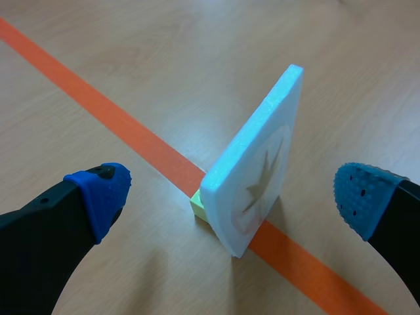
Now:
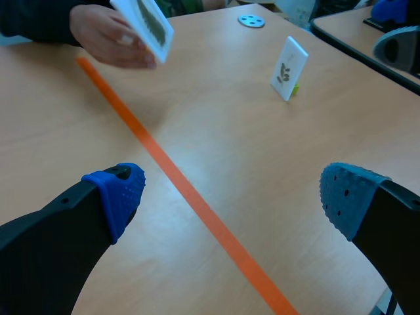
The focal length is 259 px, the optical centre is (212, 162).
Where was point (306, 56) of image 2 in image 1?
out of view
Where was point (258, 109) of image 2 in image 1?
[307, 24]
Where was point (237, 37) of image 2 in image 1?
out of view
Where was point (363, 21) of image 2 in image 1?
out of view
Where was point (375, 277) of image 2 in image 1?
out of view
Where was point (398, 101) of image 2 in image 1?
out of view
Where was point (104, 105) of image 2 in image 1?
[40, 85]
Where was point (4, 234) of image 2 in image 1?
on the gripper
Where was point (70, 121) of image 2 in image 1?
out of view
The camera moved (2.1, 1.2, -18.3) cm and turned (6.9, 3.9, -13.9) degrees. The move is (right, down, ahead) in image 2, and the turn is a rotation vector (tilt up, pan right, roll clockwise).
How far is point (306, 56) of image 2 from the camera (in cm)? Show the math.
Same point in image 1: out of view, so can't triangulate
Depth ≈ 42.7 cm
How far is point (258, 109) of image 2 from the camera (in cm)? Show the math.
Same point in image 1: (307, 24)
Lens distortion: small
Corrected for the turn = (307, 24) rotated by (-6.9, -3.9, 13.9) degrees = (308, 87)
Disparity in x = 308 - 258 = 50 px
Pixels from centre = 308 - 212 = 96 px
Depth = (focal length * move right - pixels from centre * move ahead) / disparity = (259 * 2.1 - 96 * (-18.3)) / 50 = (543.9 - (-1756.8)) / 50 = 2300.7 / 50 = 46.0 cm
